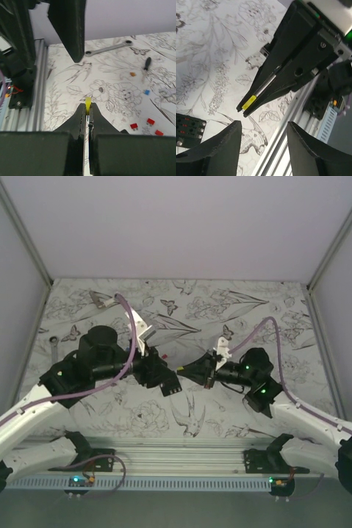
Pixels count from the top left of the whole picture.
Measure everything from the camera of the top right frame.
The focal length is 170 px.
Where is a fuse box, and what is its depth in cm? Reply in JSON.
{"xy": [182, 128], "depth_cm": 37.0}
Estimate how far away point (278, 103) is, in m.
0.504
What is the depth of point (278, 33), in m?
0.192
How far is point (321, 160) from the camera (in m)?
0.063
